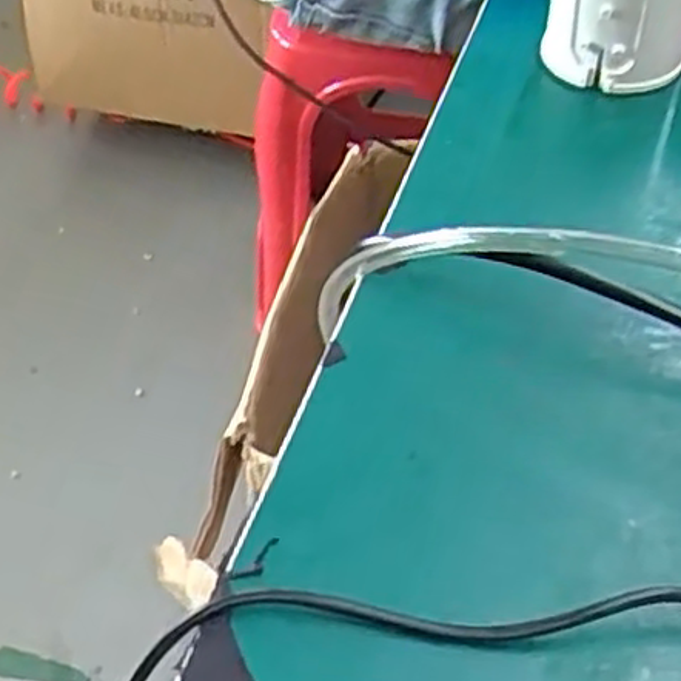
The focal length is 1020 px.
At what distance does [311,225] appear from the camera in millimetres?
811

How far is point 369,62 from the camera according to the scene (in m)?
1.004

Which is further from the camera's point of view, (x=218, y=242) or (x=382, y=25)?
(x=218, y=242)

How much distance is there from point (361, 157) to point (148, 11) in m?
0.650

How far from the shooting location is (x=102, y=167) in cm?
159.4

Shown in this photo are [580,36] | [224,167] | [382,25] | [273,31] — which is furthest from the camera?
[224,167]

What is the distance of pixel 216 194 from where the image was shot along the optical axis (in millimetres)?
1462

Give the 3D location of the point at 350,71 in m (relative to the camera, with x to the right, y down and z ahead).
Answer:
(0.010, -0.272, 1.025)

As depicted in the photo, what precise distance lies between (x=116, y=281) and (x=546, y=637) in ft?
4.155

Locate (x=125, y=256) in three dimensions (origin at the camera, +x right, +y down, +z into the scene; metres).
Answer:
(-0.300, -0.118, 1.438)

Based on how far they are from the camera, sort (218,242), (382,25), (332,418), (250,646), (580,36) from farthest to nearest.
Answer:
(218,242), (382,25), (580,36), (332,418), (250,646)

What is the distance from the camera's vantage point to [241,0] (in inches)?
40.31

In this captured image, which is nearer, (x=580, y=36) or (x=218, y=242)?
(x=580, y=36)

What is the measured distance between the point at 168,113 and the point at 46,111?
0.834ft

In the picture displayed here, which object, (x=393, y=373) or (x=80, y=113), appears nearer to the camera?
(x=393, y=373)

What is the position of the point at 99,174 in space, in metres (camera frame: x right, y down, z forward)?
(-0.373, -0.257, 1.591)

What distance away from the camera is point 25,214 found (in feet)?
5.083

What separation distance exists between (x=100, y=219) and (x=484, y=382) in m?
1.315

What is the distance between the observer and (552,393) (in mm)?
283

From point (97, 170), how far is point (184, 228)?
250 millimetres

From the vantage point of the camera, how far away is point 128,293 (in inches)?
56.01

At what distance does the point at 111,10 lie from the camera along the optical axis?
55.82 inches

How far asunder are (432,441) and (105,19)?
4.283 feet
